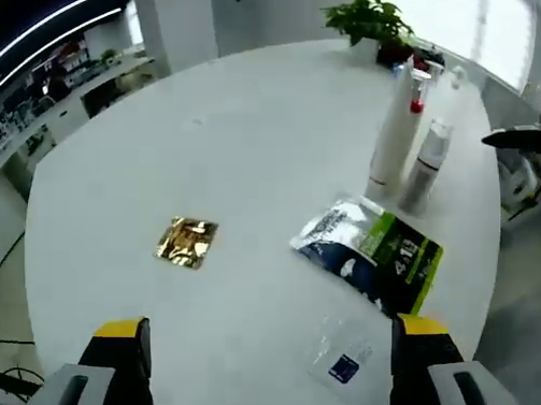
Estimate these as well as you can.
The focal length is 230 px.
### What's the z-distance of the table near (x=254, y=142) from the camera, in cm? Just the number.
38.0

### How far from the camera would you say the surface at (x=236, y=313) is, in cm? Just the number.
19.6

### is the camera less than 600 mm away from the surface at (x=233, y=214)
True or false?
true

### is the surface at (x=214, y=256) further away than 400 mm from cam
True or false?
false

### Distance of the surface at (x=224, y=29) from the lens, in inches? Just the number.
98.0

